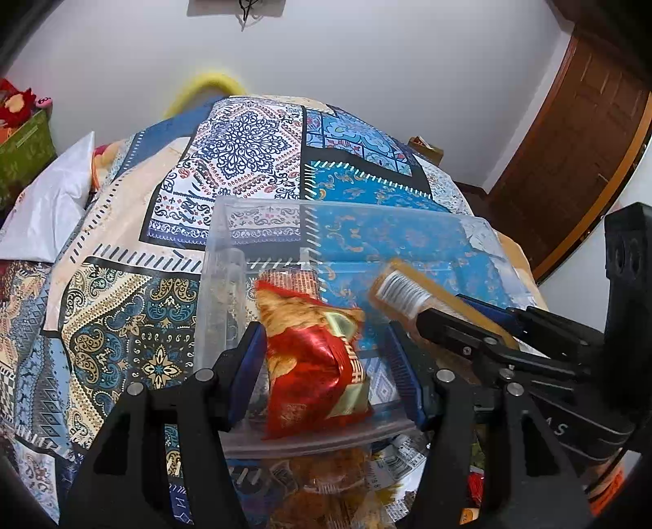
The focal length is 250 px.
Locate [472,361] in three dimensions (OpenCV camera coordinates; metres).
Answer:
(0.070, 0.047, 0.099)

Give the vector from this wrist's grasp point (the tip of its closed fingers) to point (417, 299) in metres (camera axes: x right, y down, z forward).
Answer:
(0.057, -0.012, 0.018)

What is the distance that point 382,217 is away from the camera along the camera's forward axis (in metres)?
0.293

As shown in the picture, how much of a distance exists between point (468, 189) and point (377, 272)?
2071mm

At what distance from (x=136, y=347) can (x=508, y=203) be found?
89.74 inches

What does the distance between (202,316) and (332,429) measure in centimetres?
8.7

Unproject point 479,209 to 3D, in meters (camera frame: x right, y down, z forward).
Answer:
(1.251, -0.436, 1.744)

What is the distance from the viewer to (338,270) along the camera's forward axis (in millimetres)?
235

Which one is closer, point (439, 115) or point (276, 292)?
point (276, 292)

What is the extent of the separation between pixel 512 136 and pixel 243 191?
2.179m

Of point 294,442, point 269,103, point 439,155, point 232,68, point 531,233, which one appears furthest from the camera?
point 531,233

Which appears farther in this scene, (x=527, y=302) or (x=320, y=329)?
(x=527, y=302)

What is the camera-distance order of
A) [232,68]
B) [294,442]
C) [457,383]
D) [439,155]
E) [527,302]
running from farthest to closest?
1. [439,155]
2. [232,68]
3. [527,302]
4. [294,442]
5. [457,383]

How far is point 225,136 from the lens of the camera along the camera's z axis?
11.37 inches

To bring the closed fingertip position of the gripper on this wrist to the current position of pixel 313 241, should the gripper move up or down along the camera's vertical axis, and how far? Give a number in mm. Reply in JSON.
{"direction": "up", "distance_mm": 57}

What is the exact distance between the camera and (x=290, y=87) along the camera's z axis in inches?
37.87

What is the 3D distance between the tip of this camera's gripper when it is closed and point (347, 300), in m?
0.090

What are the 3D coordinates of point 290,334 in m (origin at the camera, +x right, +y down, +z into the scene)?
(-0.020, 0.039, 0.132)

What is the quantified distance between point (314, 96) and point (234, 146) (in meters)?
0.997

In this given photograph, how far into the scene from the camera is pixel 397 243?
0.272 m

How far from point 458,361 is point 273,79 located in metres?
1.237

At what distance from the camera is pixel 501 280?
28.4cm

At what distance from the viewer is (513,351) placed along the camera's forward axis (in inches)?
3.41

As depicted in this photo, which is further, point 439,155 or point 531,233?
point 531,233

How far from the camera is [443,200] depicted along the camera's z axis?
0.405 meters

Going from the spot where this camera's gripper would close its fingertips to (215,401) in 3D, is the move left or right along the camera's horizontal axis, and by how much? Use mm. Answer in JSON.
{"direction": "left", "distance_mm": 35}

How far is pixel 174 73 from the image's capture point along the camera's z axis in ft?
2.328
